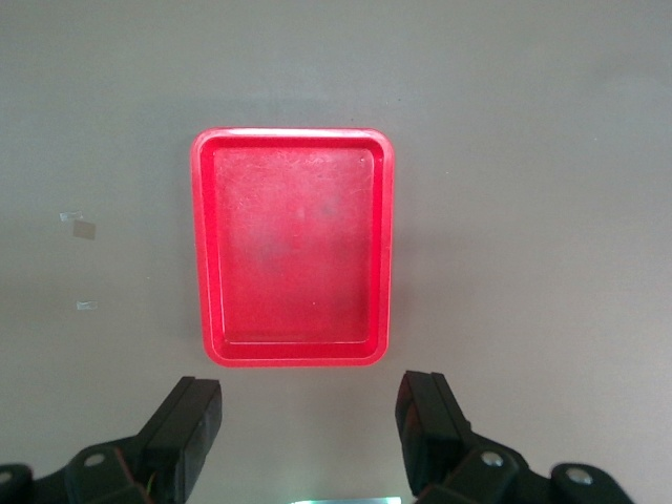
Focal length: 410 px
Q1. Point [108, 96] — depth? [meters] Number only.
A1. 0.530

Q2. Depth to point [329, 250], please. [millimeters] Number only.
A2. 582

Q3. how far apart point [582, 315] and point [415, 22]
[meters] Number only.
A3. 0.489

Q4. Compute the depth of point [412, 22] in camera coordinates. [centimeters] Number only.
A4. 52.3

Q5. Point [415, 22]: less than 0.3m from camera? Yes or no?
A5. No

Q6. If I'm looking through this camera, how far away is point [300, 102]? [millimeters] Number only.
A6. 539

